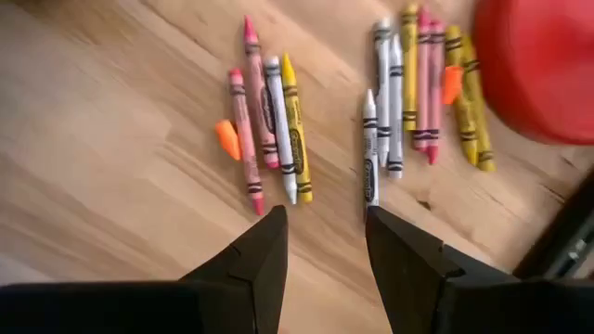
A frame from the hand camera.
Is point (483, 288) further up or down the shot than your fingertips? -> Down.
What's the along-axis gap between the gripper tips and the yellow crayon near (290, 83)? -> 9.6 centimetres.
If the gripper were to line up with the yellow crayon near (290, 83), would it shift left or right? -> Left.
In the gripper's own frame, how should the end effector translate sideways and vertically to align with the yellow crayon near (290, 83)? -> Left 1.9 centimetres and up 3.9 centimetres.
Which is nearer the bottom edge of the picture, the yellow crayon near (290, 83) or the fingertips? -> The fingertips.
